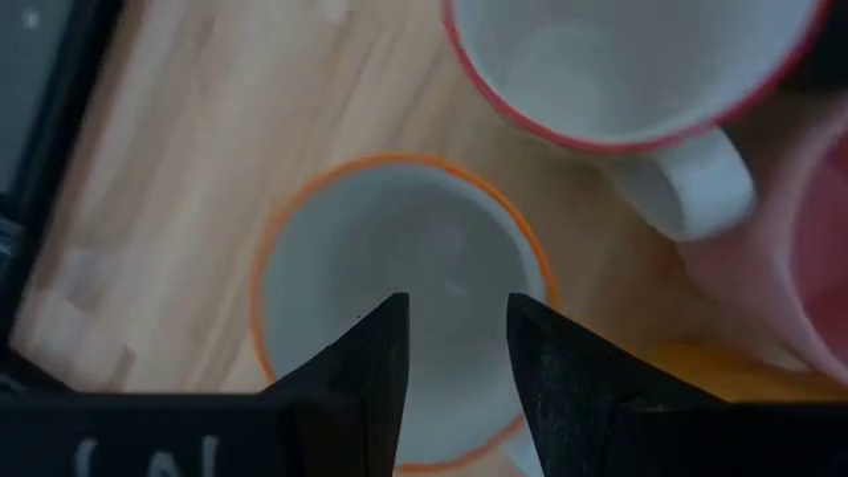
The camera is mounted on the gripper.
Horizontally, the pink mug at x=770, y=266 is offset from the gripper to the right.
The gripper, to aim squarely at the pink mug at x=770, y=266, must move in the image up.
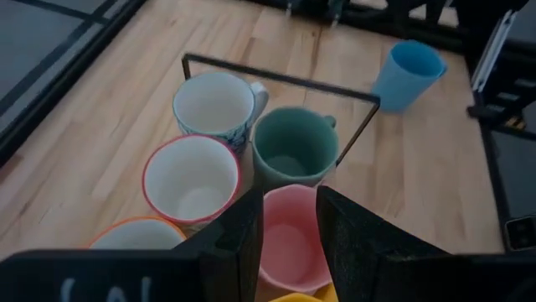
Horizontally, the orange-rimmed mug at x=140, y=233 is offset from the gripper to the left.
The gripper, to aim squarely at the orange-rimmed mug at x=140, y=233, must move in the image down.
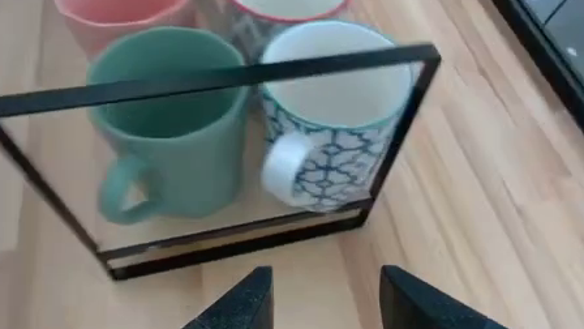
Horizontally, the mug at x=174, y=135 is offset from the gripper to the left.
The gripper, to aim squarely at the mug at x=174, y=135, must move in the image up.
